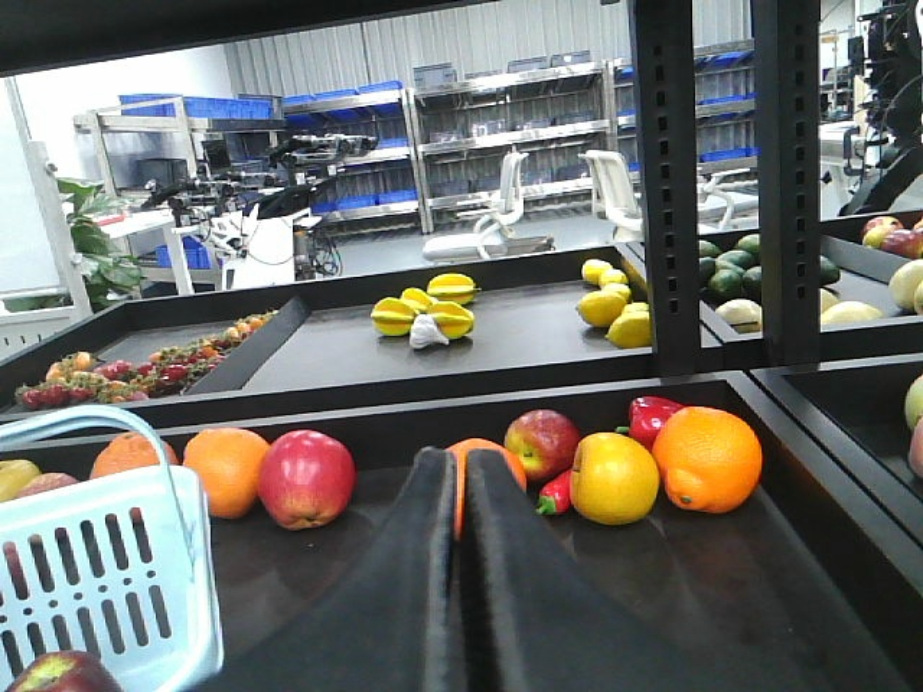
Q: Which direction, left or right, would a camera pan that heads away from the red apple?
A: right
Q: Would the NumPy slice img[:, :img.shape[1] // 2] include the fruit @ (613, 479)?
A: no
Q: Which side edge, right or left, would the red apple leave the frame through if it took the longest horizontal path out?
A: right
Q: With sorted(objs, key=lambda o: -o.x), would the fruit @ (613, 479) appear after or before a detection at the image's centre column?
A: before
